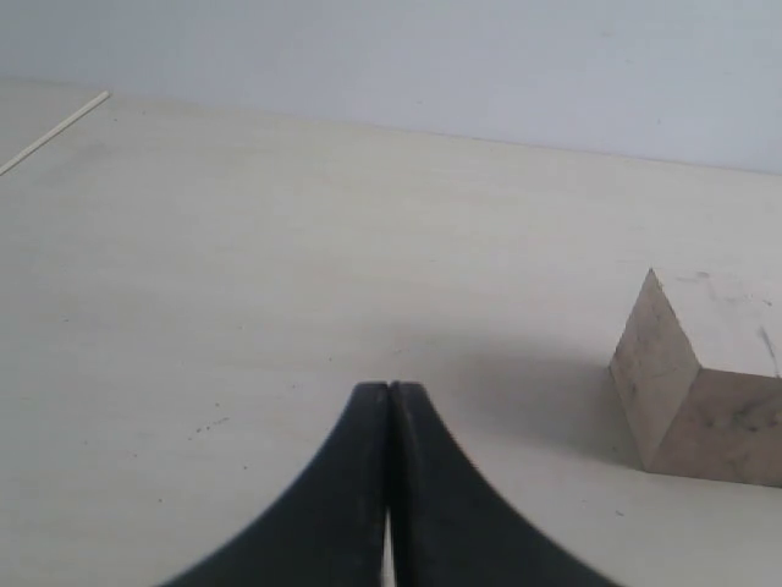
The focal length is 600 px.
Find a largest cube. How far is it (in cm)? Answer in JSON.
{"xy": [697, 363], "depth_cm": 27.3}
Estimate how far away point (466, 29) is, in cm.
60.8
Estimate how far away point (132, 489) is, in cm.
29.1
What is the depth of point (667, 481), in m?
0.308
